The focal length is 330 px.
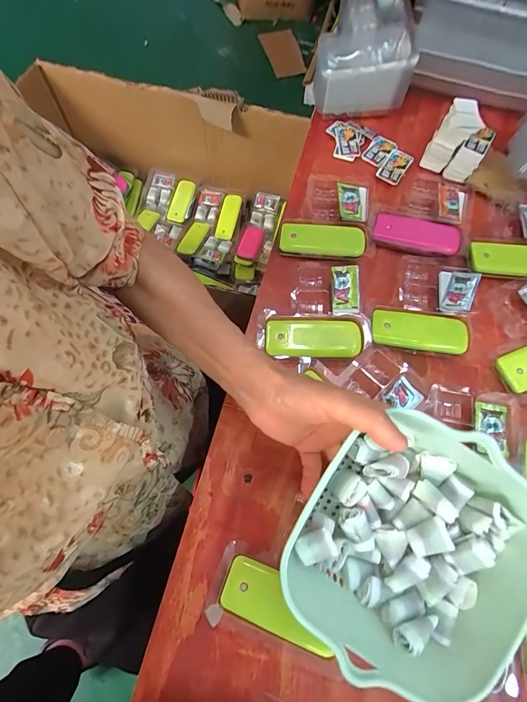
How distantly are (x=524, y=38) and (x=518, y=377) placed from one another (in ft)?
1.57

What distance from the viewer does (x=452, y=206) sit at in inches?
17.74

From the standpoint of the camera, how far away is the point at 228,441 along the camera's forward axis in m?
0.34

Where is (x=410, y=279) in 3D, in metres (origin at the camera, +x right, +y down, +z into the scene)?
(0.177, -0.086, 0.413)

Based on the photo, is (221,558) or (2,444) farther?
(221,558)

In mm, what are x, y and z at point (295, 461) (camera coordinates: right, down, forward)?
(32, 113, 336)

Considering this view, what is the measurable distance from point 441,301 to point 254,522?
0.32 metres

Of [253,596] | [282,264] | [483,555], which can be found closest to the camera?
[483,555]

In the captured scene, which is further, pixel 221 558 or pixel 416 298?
pixel 416 298

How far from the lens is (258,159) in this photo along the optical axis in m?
0.73

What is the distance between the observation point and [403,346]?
38.4 cm

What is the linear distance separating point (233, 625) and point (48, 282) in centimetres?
32.1

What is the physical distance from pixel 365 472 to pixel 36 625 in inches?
16.88

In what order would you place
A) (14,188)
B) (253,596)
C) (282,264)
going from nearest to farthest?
1. (14,188)
2. (253,596)
3. (282,264)

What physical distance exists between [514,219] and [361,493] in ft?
1.39

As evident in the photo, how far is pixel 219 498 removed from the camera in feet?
1.06

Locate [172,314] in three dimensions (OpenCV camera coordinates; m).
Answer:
(-0.080, -0.032, 0.292)

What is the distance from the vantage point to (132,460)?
0.29 meters

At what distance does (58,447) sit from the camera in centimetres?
22.7

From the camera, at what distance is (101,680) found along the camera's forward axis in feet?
2.58

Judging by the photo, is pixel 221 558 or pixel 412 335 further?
pixel 412 335

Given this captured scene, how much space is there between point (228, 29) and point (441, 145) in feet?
6.85

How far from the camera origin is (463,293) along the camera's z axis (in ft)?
1.31
